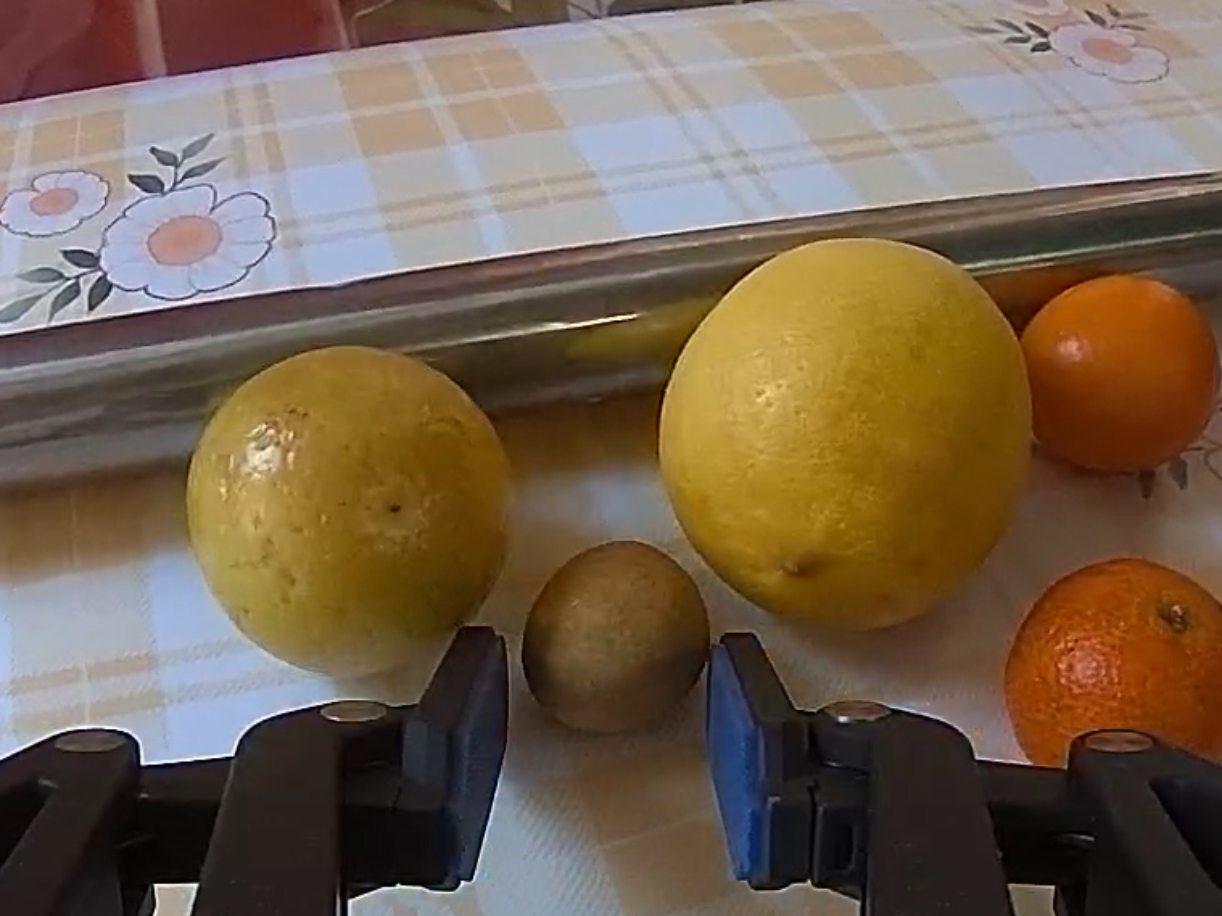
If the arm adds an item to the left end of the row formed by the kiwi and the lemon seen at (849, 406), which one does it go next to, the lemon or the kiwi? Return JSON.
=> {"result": "the kiwi"}
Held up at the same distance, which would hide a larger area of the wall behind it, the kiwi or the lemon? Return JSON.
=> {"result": "the lemon"}
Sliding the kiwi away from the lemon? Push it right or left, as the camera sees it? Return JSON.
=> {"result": "left"}
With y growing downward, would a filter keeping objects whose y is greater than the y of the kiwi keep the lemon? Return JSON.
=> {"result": "no"}
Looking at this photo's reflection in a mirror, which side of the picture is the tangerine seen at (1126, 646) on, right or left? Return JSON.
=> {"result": "left"}
